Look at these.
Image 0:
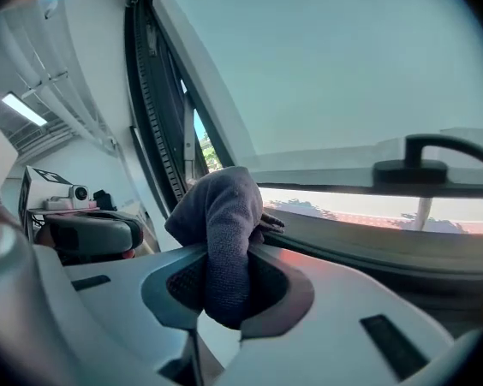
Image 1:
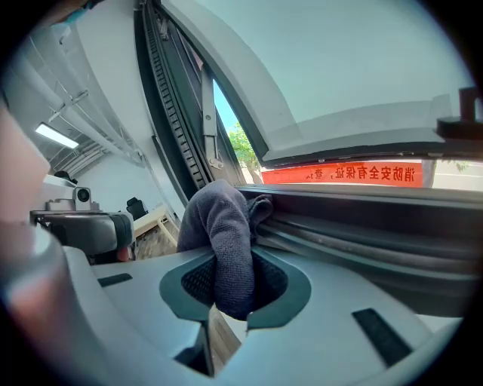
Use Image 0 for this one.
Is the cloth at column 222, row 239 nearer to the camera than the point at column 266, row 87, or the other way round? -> Looks like the cloth at column 222, row 239.
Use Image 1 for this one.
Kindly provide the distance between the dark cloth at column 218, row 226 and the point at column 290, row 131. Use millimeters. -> Estimated: 234 millimetres.
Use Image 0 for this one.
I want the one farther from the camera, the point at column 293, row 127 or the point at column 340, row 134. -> The point at column 293, row 127 is the more distant one.
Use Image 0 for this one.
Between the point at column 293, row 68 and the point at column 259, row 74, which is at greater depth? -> The point at column 259, row 74, by depth.
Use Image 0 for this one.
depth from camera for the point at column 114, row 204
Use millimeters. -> Around 2659 millimetres.
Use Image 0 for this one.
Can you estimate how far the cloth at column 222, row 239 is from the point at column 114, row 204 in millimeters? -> 4310 millimetres
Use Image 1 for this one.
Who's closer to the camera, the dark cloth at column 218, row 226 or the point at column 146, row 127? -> The dark cloth at column 218, row 226 sits closer.
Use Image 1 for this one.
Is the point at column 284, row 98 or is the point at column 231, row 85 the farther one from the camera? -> The point at column 231, row 85 is further away.
